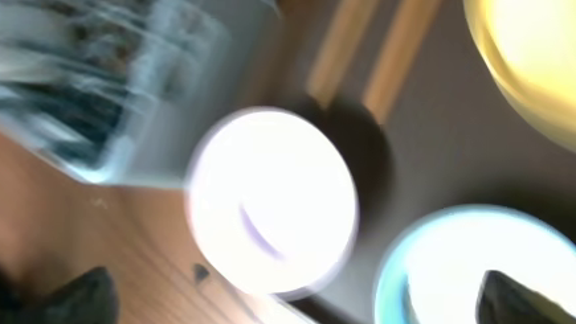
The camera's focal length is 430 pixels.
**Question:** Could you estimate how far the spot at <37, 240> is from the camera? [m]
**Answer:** approximately 0.444 meters

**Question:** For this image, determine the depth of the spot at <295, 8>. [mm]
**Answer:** approximately 339 millimeters

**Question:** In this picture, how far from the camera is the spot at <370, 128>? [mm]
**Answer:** approximately 311 millimeters

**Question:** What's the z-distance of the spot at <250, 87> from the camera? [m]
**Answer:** approximately 0.350 meters

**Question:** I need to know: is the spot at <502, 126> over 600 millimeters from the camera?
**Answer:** no

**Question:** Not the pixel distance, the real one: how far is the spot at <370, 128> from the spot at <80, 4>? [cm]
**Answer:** approximately 31.1 centimeters

